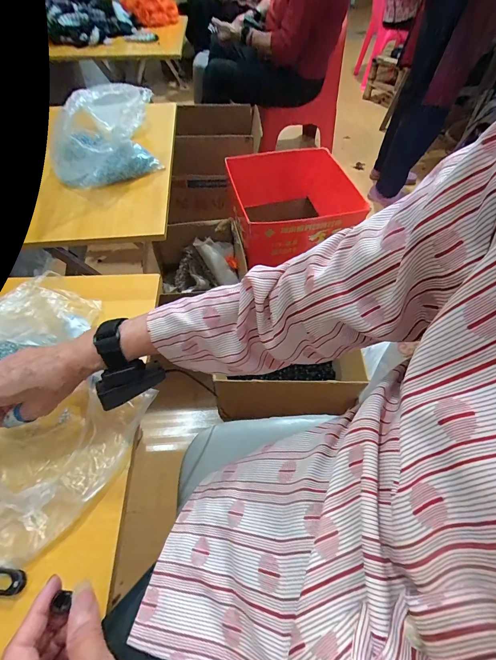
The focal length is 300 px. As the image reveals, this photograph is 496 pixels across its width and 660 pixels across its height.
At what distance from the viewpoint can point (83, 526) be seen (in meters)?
0.307

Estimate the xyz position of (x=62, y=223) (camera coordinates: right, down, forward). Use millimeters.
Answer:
(-348, -201, 568)

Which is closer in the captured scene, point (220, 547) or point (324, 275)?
point (324, 275)

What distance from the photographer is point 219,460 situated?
0.468m

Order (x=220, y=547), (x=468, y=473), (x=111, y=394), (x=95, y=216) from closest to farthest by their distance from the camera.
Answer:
(x=468, y=473), (x=220, y=547), (x=111, y=394), (x=95, y=216)

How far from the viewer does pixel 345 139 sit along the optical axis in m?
1.835

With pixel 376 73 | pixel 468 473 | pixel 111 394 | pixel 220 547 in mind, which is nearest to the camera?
pixel 468 473

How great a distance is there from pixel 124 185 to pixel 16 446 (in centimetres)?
51.3

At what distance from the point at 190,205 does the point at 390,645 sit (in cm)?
130.4

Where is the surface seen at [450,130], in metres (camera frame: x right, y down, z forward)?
(1.142, -1.131, 1.711)

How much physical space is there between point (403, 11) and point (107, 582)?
275.6 centimetres

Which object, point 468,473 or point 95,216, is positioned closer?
point 468,473

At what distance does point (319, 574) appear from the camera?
193mm

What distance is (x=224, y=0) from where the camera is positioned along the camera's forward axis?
1.566 m

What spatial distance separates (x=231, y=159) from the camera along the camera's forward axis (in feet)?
3.253

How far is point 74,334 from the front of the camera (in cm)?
40.2

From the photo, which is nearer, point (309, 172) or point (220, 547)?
point (220, 547)

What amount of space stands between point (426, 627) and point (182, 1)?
2297 mm

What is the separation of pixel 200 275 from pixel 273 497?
2.637 feet

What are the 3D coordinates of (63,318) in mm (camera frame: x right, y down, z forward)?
(-247, -16, 405)

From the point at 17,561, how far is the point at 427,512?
36.4cm

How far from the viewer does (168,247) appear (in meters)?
1.008

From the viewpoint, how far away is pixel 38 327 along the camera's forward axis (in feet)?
1.339
